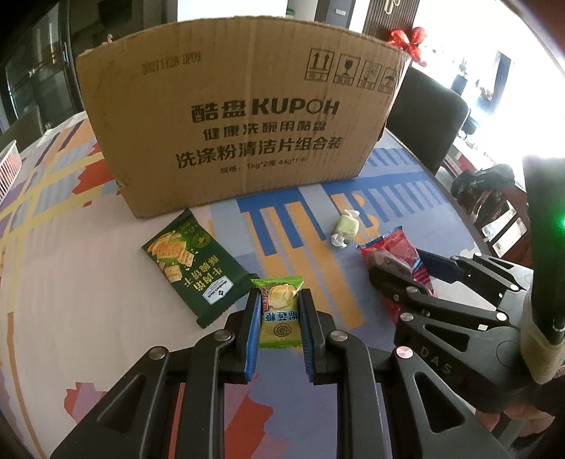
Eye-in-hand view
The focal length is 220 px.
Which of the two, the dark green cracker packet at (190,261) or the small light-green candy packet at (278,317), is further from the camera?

dark green cracker packet

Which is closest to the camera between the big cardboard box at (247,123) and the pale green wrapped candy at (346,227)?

big cardboard box

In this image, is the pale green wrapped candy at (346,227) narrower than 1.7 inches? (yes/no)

Yes.

